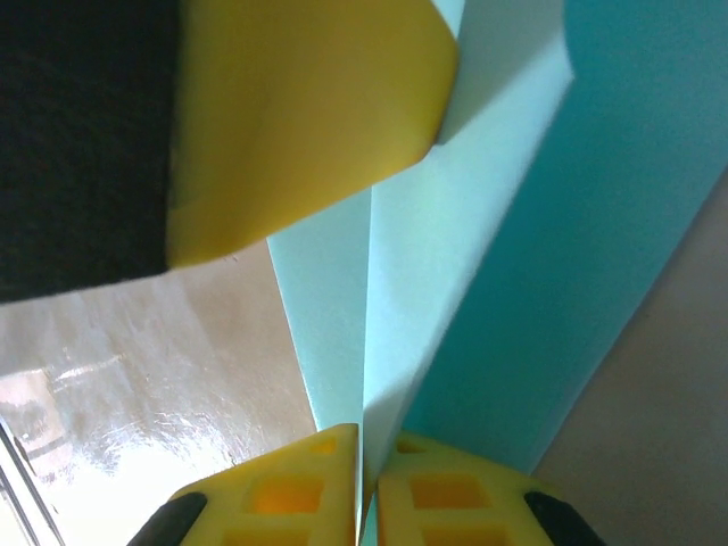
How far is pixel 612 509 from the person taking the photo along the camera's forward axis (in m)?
0.073

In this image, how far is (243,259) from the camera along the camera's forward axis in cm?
12.2

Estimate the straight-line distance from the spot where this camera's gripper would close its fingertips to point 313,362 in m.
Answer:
0.026

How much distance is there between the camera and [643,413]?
69 mm

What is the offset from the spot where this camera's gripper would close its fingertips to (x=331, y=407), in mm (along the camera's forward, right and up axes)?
(14, -8, 4)

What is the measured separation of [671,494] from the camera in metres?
0.068

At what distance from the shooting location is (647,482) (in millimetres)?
70

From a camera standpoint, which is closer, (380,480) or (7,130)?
(7,130)

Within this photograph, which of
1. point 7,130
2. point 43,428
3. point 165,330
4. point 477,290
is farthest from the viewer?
point 43,428

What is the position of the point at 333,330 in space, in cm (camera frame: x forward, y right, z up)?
(10.6, -0.7, -1.2)

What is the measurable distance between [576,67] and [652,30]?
0.033 feet

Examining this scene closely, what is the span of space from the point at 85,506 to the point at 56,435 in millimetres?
39

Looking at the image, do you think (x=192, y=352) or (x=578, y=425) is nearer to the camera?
(x=578, y=425)

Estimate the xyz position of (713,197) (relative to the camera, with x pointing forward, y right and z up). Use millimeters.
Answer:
(62, 49, 11)

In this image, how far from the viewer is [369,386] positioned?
3.78 inches

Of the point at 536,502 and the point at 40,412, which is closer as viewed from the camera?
the point at 536,502

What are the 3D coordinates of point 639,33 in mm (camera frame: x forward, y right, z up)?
(63, 39, 35)

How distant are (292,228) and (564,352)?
6.6cm

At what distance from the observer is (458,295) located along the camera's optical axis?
0.273 feet

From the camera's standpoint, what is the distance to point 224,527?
0.188 ft

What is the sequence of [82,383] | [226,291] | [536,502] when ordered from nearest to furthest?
[536,502], [226,291], [82,383]

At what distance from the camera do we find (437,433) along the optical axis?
0.092 metres

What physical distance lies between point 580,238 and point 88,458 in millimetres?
218

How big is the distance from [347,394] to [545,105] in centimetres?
7.2

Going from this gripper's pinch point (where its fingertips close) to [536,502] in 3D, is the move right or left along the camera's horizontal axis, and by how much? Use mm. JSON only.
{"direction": "right", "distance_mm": 23}

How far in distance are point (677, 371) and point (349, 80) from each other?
0.063m

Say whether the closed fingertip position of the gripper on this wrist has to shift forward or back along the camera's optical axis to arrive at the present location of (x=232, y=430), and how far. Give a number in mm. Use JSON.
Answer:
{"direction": "forward", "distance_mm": 39}
